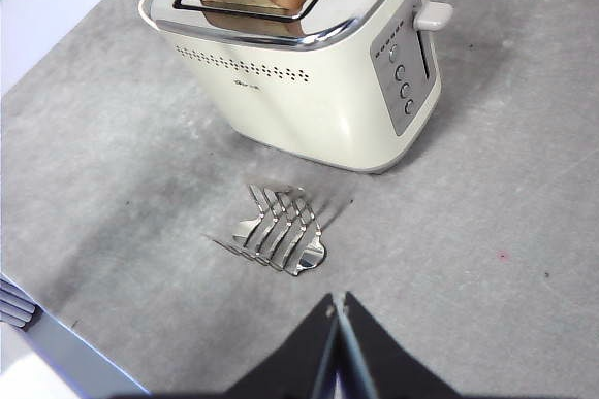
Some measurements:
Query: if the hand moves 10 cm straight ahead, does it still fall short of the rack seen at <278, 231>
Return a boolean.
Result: True
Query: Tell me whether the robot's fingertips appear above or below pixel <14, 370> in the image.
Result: Above
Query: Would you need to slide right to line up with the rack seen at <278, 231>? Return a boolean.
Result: False
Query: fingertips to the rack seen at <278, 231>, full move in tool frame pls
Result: 6.4 cm to the left; 12.1 cm down; 34.4 cm forward
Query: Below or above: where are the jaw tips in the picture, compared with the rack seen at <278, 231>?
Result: Below
